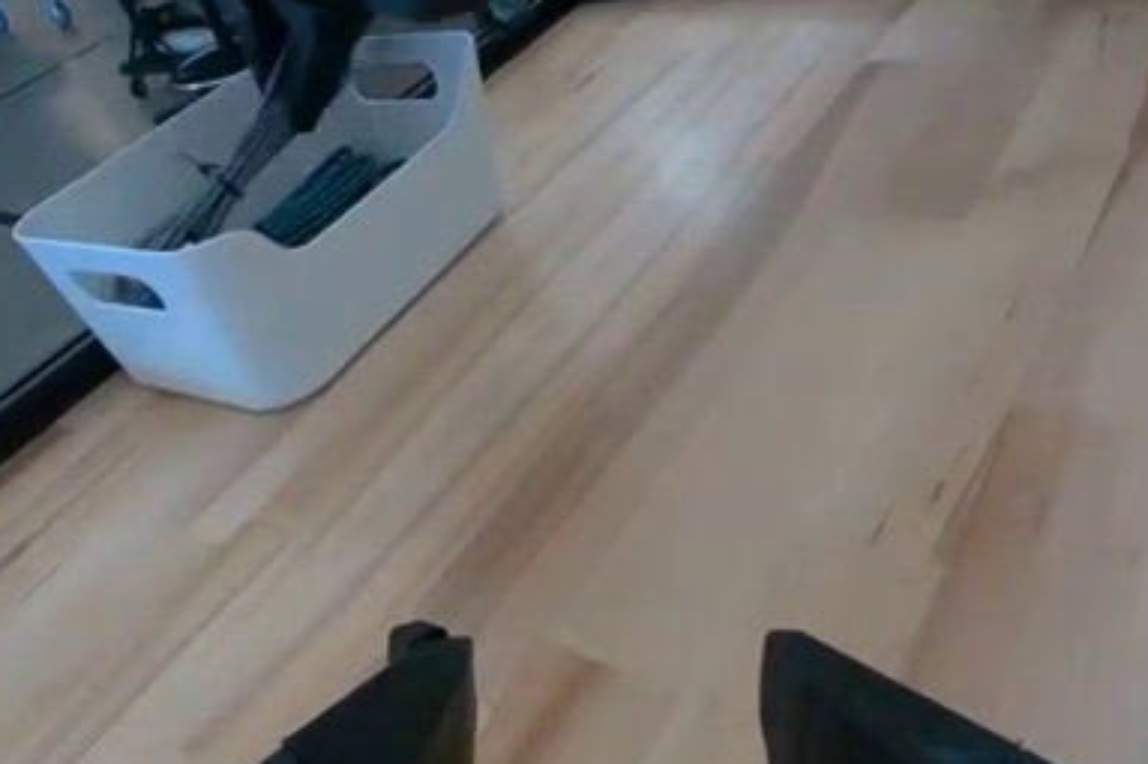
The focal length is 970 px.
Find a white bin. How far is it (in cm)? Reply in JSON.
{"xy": [274, 310], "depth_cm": 38.7}
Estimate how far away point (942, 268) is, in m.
0.37
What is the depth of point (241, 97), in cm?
49.7
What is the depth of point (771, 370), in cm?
35.2
